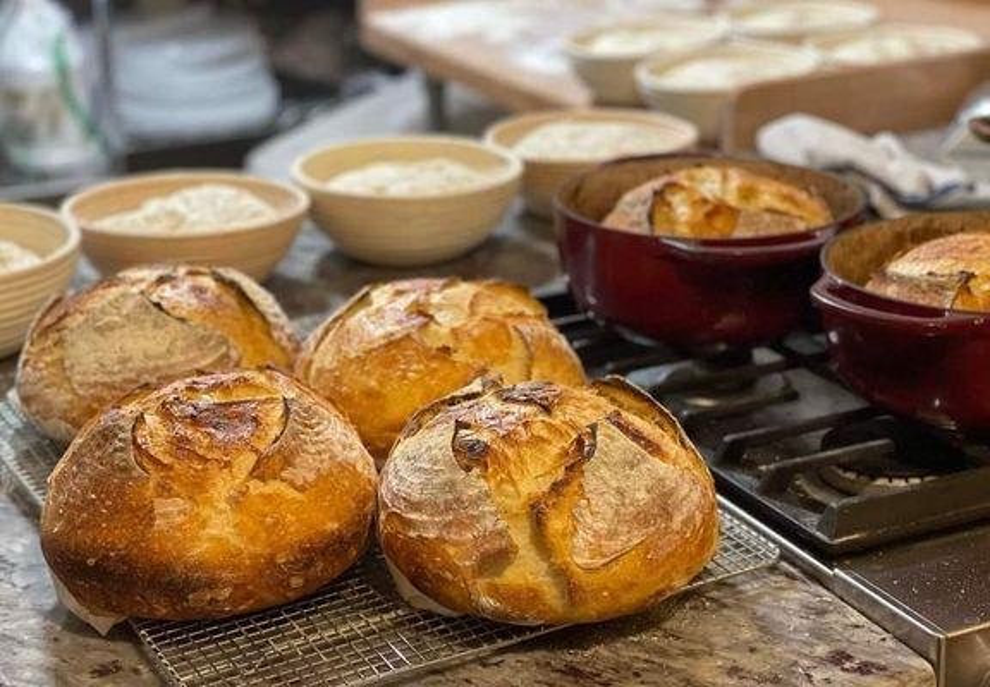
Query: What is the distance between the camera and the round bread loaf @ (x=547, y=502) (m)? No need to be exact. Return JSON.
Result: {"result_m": 1.62}
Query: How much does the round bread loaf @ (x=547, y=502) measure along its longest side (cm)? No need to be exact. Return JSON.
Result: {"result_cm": 22}
